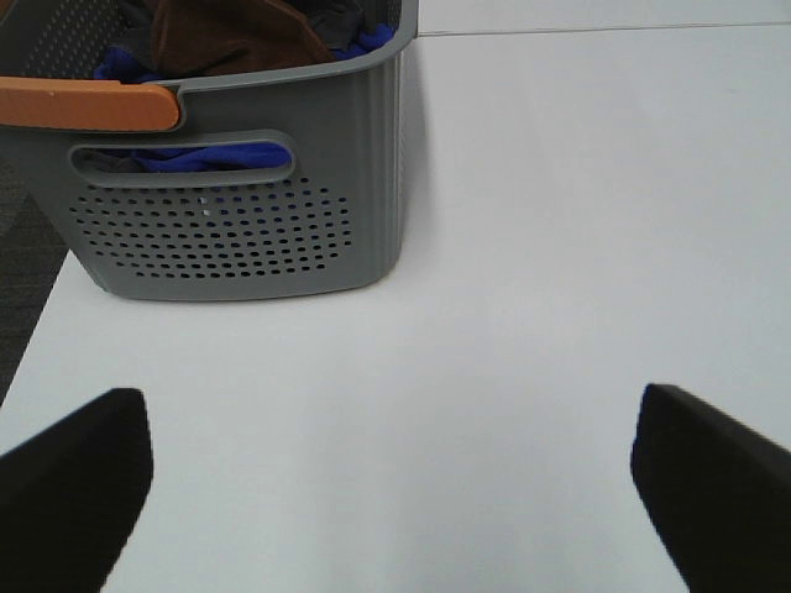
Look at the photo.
How far forward along the gripper's pointing direction does the orange handle at <88, 103> sit relative to the gripper's fingertips (cm)?
approx. 20.0cm
How far do I shift left or right to line up with the grey perforated basket at <235, 224> (cm)?
9.4cm to the left
What's the left-right and up-down distance between where the gripper is pointing and the orange handle at <88, 103> (cm)?
14.1cm to the left / 4.3cm up
In gripper-forward terms, how far away is the dark brown towel at <228, 35> from the tips (cm)?
approx. 41.8cm
